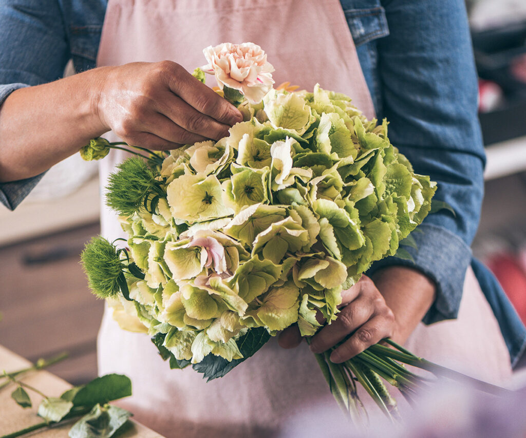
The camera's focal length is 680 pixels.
> distance from camera to the green stem seen at <439, 370>? Tell me briefly.
Around 596 mm.
> Looking at this photo, what's the depth of the bundle of stems? Tell me briefly.
The bundle of stems sits about 642 mm away.
> For the bouquet and the surface at <515, 336>, which is farther from the camera? Tell me briefly.
My answer is the surface at <515, 336>.
> Report the point-to-point distance between the surface at <440, 129> and the bundle of stems seen at <389, 373>. Tell me briefly.
Around 349 mm.
> Need depth of the surface at <324, 205> from the camera. Tell me briefly.
Roughly 569 mm from the viewpoint.
> Does the surface at <440, 129> sit beyond the 350 mm mark from the camera? (Y/N)
Y
